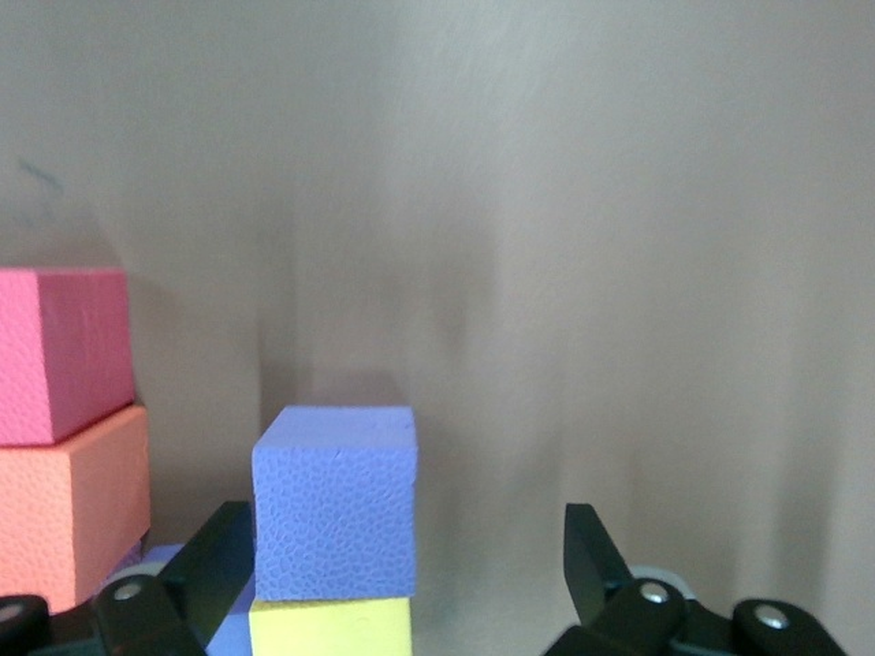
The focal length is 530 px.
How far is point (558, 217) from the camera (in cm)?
24.9
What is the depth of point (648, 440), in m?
0.267
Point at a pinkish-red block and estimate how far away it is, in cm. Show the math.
Pixel: (64, 328)
Edge pixels: (66, 269), (66, 436)
Size in the image = 436 - 269 = 167 px
Actual size ~ 6.0 cm
Distance = focal length * actual size / size in the image = 530 * 6.0 / 167 = 19.0 cm
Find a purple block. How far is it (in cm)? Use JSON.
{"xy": [332, 468], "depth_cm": 17.7}
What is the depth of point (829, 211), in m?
0.262
